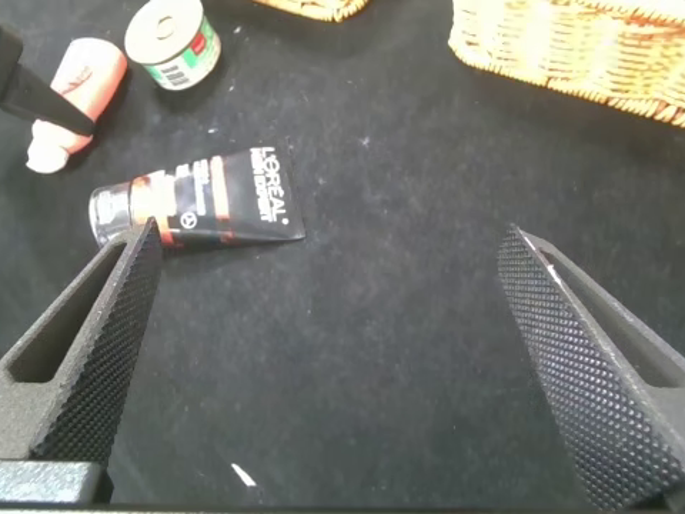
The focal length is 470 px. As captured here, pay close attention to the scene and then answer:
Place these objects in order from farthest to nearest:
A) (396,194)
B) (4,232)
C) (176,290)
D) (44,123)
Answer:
(4,232) > (44,123) > (176,290) > (396,194)

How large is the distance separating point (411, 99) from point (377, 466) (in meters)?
0.22

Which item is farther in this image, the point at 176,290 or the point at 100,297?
the point at 176,290

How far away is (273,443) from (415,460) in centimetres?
7.8

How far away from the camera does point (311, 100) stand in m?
0.32

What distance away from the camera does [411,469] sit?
233 millimetres

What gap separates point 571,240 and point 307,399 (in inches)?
6.34

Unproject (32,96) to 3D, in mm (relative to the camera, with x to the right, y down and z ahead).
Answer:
(-215, -111, 299)

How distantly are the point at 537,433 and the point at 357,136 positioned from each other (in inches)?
7.68

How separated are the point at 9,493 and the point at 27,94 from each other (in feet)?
1.07

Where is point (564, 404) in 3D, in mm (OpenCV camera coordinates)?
(46, 31, 101)

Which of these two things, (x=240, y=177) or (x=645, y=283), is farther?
(x=240, y=177)

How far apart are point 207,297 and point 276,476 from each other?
0.12 m

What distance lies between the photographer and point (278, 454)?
25.2 centimetres

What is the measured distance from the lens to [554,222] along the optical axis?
0.825 feet

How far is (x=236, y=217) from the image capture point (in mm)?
285

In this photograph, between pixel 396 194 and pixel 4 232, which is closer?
pixel 396 194

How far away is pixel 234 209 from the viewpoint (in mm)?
286

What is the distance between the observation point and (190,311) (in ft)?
0.97

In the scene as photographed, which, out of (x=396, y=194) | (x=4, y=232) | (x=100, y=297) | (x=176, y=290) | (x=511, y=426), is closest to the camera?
(x=100, y=297)

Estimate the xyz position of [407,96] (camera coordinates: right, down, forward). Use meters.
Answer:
(0.040, -0.102, 0.300)

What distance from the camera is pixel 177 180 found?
11.35 inches

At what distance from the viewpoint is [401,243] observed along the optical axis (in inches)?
10.67
